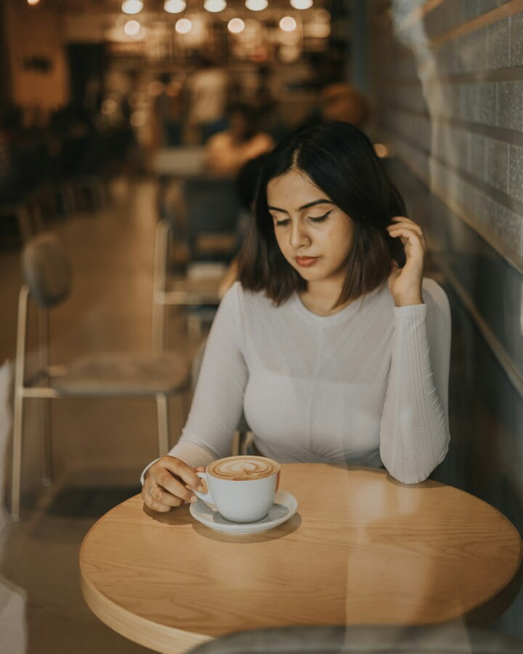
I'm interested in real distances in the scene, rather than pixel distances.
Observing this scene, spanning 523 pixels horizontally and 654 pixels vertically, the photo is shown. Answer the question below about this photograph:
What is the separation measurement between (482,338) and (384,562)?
0.70 m

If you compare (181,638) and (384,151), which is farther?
(384,151)

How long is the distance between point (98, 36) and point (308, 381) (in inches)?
81.9

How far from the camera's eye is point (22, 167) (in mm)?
4230

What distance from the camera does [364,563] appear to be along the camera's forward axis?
1.02 metres

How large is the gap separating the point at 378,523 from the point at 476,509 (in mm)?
138

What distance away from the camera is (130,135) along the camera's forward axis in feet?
13.4

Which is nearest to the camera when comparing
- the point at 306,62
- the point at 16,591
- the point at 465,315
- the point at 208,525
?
the point at 208,525

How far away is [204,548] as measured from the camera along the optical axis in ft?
3.44

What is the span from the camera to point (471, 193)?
1686mm

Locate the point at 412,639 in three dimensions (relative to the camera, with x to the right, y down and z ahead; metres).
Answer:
(0.12, 0.25, 0.71)

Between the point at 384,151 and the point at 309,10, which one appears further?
the point at 309,10

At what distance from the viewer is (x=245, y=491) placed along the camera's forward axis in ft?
3.45

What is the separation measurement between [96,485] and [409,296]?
2.74ft

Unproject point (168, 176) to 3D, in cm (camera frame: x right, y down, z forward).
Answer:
(-54, -87, 516)

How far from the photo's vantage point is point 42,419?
2.69 meters

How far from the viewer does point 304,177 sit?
1.43 m

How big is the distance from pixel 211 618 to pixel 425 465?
0.49 metres

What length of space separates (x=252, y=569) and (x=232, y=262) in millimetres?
3092

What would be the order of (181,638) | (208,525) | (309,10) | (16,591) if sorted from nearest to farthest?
(181,638)
(208,525)
(16,591)
(309,10)

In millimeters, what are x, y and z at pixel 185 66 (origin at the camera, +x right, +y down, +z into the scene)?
(-298, -1023, 3490)

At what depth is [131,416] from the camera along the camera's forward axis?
2.47 meters

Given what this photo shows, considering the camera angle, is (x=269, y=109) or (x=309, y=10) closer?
(x=309, y=10)
